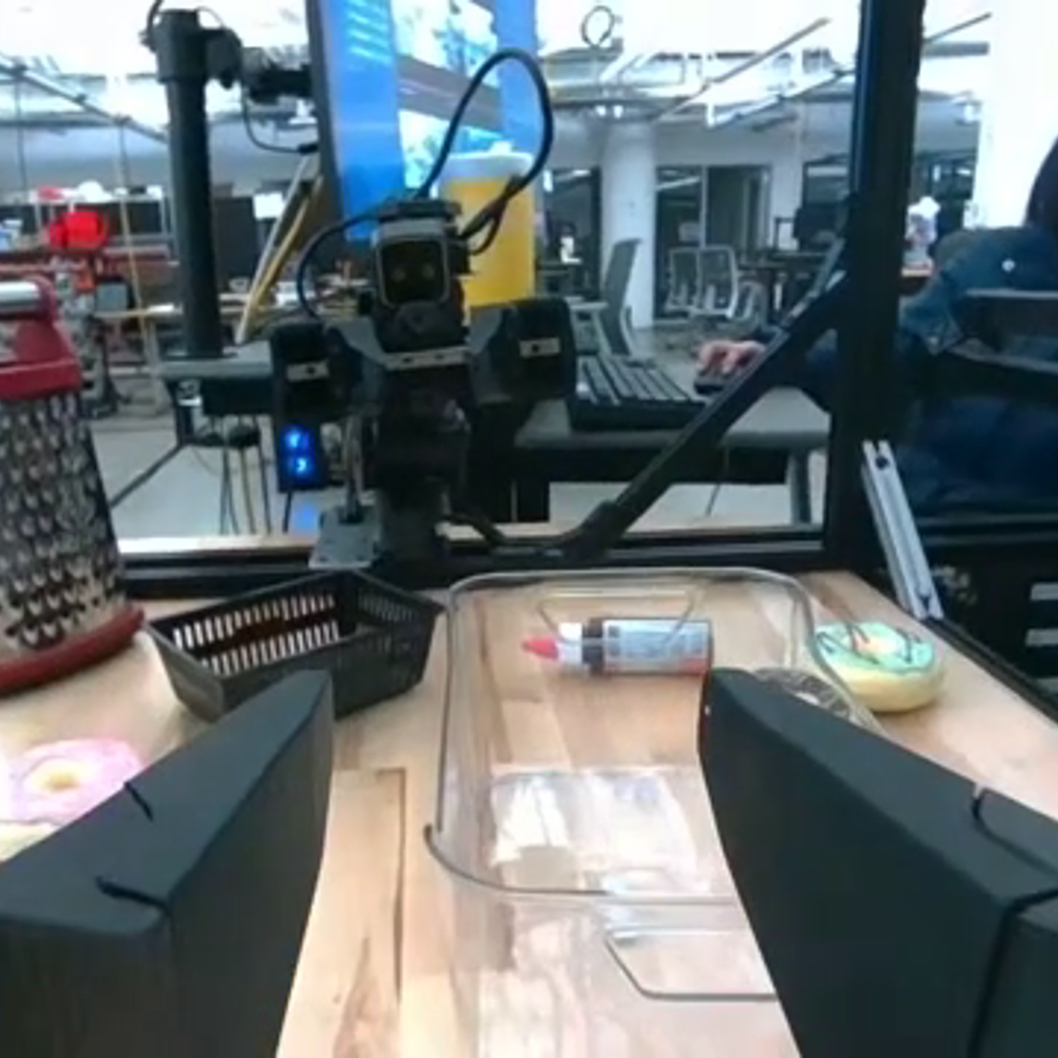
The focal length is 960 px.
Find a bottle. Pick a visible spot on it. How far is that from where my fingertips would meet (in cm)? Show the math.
Where the fingertips would meet: at (522, 703), depth ~ 11.0 cm
Bottle: at (606, 645), depth ~ 60.1 cm
Forward = object depth - fingertip depth = 60.1 - 11.0 = 49.1 cm
Right of the fingertips ~ 9.9 cm
Down from the fingertips ~ 4.9 cm
Distance = sqrt(forward**2 + right**2 + down**2) = sqrt(49.1**2 + 9.9**2 + 4.9**2) = 50.3 cm
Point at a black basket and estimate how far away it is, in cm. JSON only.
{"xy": [362, 645], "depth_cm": 56.0}
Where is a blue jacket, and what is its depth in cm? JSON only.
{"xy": [991, 451], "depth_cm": 132.9}
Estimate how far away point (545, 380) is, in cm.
60.6
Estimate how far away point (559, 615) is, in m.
0.688
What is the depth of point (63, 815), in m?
0.429
